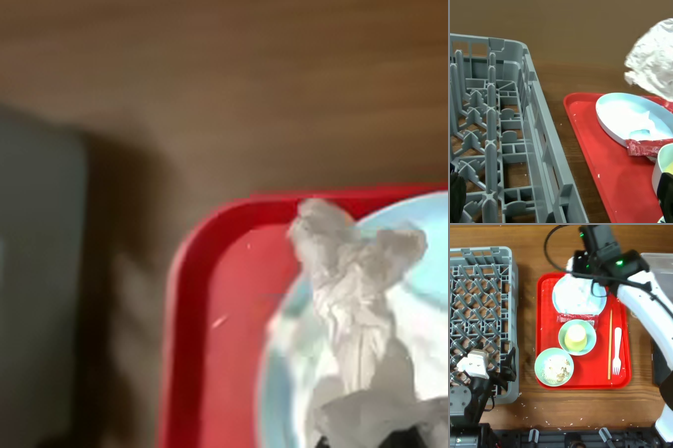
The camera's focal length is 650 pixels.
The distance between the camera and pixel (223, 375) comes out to 33.2 cm.
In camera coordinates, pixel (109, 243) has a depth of 37.8 cm.
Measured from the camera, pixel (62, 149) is 37.4 cm away.
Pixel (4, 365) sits 33.6 cm from the camera.
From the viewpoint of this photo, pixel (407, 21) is 32.1 cm away.
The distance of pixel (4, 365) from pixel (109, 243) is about 8.1 cm.
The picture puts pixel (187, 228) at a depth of 35.8 cm.
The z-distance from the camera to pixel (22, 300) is 34.8 cm.
